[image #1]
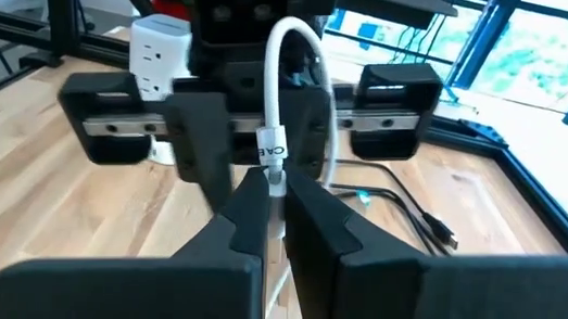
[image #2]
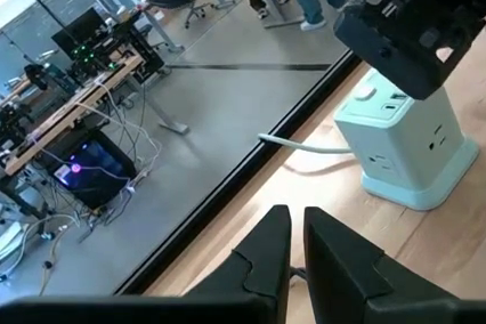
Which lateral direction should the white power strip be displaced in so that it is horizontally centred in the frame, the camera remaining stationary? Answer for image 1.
Right
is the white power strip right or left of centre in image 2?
Right
